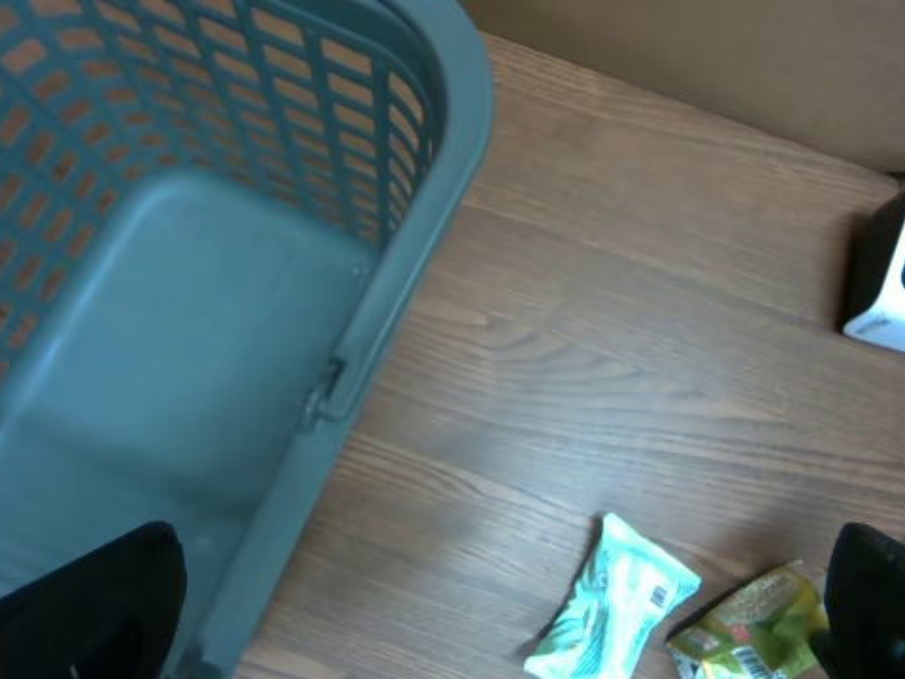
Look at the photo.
The distance from the fingertips to the teal packet located at (636, 583) is 0.383 m.
